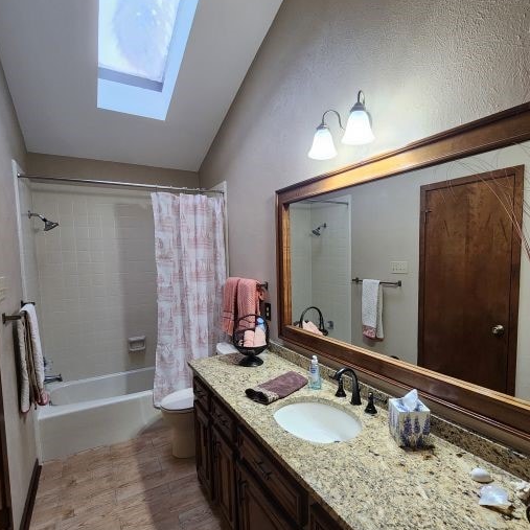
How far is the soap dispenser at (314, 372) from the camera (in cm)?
157.0
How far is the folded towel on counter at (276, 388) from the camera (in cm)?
151.0
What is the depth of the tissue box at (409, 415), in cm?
105.2
